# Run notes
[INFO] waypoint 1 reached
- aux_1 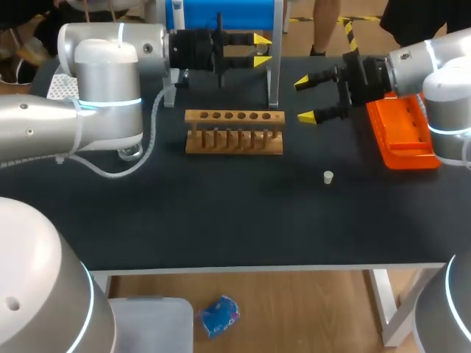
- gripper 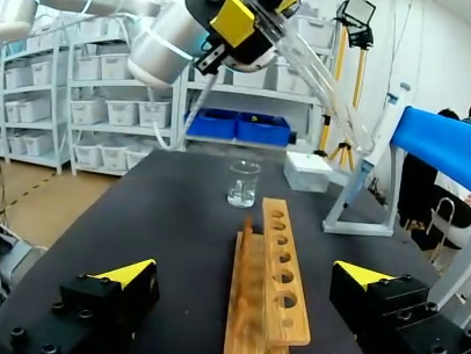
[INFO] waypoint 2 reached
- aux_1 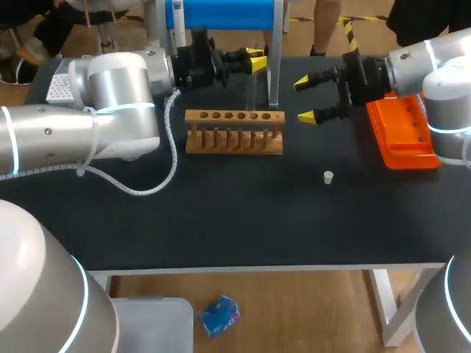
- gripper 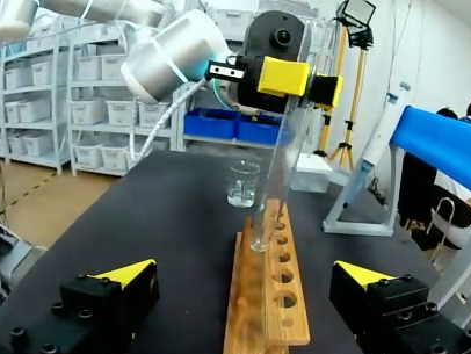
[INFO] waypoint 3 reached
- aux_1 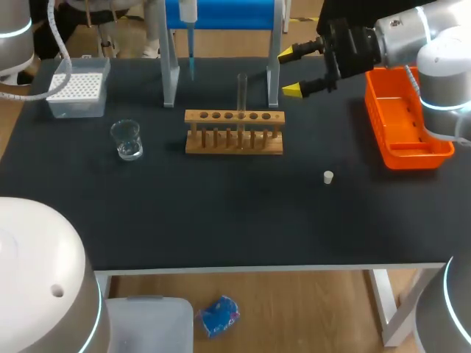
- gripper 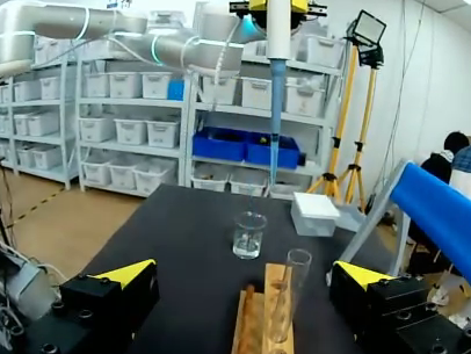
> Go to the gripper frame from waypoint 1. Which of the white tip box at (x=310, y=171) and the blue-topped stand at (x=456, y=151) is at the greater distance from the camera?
The white tip box.
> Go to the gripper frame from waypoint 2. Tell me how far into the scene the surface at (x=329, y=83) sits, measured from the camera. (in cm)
15.0 cm.
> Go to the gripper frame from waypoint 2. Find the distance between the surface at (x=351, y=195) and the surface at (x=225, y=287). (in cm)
24.9 cm.
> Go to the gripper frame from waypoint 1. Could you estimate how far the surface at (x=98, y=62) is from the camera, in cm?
181.2 cm.
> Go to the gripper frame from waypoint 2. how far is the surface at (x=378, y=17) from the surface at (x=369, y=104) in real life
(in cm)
101.4 cm.
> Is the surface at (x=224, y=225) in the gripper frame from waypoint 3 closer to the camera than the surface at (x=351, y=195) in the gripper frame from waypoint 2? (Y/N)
N.
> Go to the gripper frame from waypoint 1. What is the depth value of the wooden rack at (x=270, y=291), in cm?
20.2 cm.
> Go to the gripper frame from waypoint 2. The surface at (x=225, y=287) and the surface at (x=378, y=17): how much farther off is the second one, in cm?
156.4 cm.
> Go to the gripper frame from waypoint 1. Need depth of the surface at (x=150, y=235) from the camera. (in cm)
38.9 cm.
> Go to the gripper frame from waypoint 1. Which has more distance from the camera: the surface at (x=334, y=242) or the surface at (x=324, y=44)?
The surface at (x=324, y=44).
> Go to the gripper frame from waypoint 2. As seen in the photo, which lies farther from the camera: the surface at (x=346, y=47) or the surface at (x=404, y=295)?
The surface at (x=346, y=47).
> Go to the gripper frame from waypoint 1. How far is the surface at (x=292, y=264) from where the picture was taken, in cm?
23.9 cm.
